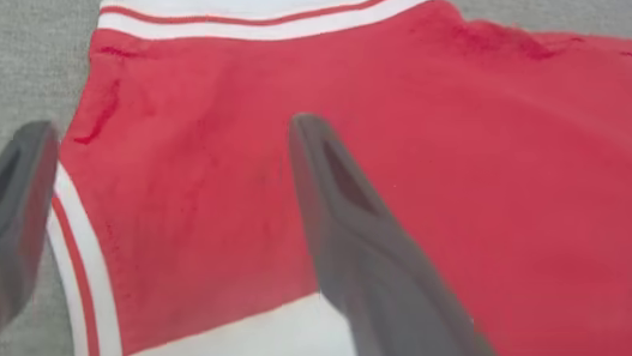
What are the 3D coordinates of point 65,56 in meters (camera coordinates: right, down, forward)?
(-0.105, -0.050, 0.230)

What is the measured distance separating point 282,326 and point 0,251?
0.443ft

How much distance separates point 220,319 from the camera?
0.685 ft

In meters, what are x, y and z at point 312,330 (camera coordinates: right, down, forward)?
(-0.002, 0.048, 0.200)

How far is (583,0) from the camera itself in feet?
1.19

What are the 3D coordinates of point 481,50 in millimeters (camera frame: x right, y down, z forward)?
(81, -64, 306)

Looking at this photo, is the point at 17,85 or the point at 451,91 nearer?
the point at 17,85

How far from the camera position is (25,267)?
3.14 inches

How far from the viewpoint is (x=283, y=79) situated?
261mm

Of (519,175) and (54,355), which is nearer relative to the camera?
(54,355)

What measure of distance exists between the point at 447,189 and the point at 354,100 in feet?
0.18

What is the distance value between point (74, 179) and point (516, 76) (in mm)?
218

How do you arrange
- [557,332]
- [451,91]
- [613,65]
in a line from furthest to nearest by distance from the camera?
[613,65] → [451,91] → [557,332]

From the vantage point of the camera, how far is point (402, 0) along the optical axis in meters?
0.29

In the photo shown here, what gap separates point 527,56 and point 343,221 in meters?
0.26

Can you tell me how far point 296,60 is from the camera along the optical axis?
267 mm

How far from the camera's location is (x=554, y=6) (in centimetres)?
35.0

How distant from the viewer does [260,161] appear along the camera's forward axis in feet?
0.79

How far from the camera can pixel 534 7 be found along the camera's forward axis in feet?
1.13

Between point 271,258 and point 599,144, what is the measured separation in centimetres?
17.6

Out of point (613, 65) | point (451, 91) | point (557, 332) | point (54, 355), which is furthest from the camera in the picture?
point (613, 65)

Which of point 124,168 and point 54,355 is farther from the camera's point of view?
point 124,168

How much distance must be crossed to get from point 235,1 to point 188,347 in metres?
0.15
